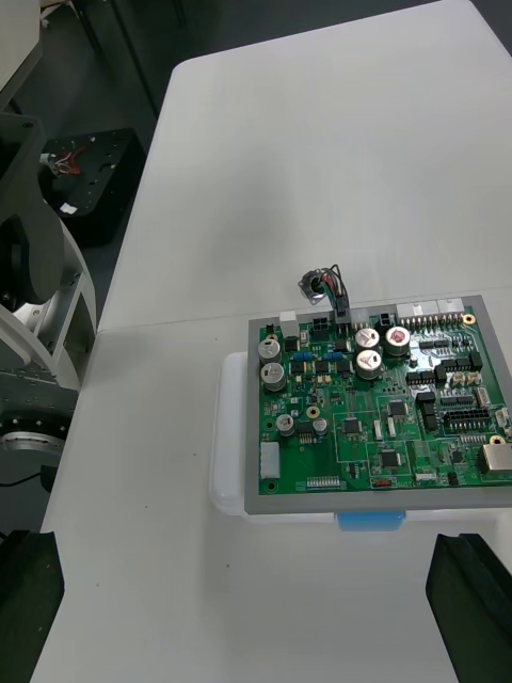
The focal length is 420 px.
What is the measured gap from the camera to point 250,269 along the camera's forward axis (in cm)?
60.8

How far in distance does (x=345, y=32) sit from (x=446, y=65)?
0.315 m

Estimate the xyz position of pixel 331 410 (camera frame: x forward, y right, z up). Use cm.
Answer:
(31.0, 6.0, -5.0)

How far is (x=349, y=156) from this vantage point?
71.8cm

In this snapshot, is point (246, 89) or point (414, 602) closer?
point (414, 602)

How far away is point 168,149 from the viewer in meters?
0.861

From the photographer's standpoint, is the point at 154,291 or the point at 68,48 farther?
the point at 68,48

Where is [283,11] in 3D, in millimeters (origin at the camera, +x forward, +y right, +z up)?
(3090, 247, 2472)

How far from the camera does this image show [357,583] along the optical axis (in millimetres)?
370

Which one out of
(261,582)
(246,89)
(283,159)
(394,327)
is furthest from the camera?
(246,89)

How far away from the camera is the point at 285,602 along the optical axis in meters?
0.373

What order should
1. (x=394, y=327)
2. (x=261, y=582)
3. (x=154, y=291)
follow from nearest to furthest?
(x=394, y=327) < (x=261, y=582) < (x=154, y=291)

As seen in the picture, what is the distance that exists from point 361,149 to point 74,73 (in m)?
3.567

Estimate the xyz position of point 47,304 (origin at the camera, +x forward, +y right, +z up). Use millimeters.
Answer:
(487, -236, 44)

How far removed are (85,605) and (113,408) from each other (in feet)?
0.688

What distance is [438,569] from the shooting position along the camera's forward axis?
0.308 ft

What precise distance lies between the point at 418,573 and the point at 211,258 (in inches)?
18.80

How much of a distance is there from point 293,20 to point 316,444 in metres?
3.574

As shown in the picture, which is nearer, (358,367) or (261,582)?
(358,367)

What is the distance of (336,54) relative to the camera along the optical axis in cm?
94.3

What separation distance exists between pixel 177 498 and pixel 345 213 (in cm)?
46.7

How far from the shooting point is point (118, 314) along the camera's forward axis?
613mm

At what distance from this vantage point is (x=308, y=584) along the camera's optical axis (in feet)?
1.239
